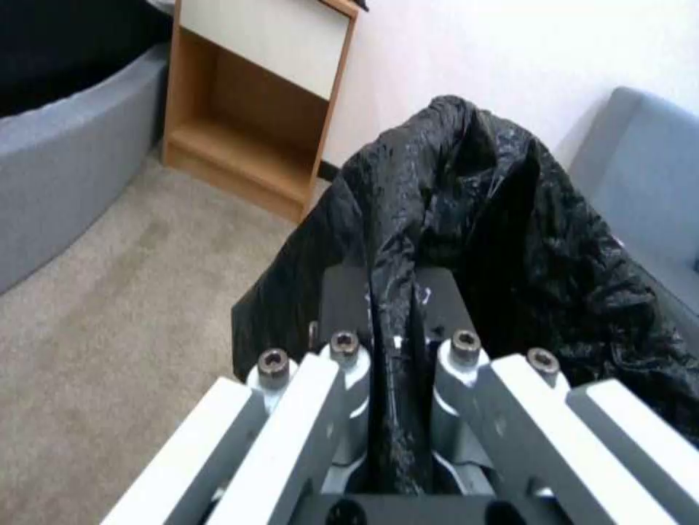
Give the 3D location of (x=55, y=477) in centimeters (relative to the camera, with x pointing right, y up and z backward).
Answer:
(-34.7, -19.1, -41.5)

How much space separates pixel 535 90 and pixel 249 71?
2.992 ft

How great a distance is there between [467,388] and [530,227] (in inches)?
5.55

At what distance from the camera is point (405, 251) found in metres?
0.115

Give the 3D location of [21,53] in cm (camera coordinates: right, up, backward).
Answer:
(-46.5, 22.1, -49.8)

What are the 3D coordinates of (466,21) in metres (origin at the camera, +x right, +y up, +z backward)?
(0.354, 0.545, -1.066)

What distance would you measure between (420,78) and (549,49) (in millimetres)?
395

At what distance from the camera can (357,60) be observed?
1.116 m

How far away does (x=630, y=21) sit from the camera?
1.044 m

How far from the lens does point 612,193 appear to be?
106.1 centimetres

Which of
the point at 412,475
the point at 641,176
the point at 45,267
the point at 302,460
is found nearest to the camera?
the point at 302,460

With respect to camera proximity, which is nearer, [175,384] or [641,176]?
[175,384]

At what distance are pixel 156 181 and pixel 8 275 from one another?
0.378 m

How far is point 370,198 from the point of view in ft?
0.418

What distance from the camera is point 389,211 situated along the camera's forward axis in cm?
12.0

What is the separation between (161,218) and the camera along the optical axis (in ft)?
2.581

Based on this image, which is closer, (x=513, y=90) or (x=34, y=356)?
(x=34, y=356)

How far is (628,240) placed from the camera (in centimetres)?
108.1

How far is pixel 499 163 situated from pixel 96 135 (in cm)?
71.4

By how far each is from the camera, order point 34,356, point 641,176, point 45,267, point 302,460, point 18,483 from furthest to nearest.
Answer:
point 641,176 → point 45,267 → point 34,356 → point 18,483 → point 302,460

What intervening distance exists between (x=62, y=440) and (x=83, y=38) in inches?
19.69

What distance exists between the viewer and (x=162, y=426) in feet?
1.635

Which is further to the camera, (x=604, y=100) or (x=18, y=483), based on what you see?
(x=604, y=100)
